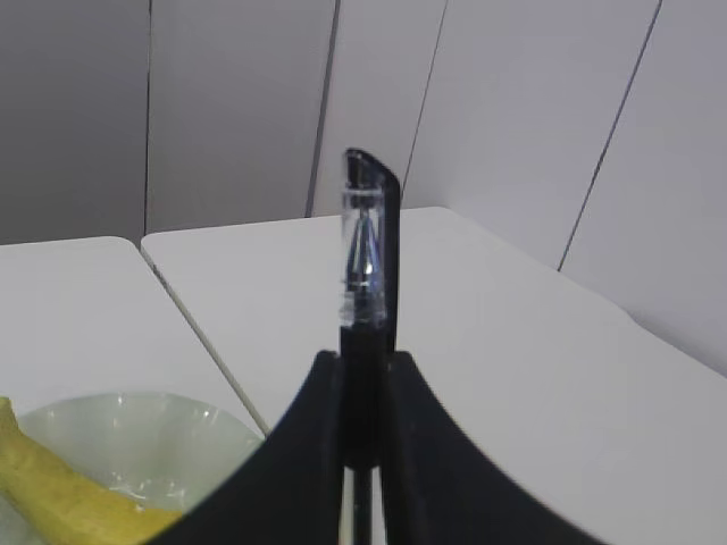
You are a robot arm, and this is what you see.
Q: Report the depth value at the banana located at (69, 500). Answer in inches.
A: ~13.9 inches
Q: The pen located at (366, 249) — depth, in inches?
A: ~4.2 inches
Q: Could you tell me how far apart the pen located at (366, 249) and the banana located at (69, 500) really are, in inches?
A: ~13.7 inches
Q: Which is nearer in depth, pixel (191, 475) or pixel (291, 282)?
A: pixel (191, 475)
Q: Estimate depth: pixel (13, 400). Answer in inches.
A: ~18.5 inches
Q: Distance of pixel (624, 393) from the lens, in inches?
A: ~26.1 inches
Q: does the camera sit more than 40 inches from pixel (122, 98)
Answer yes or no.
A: yes
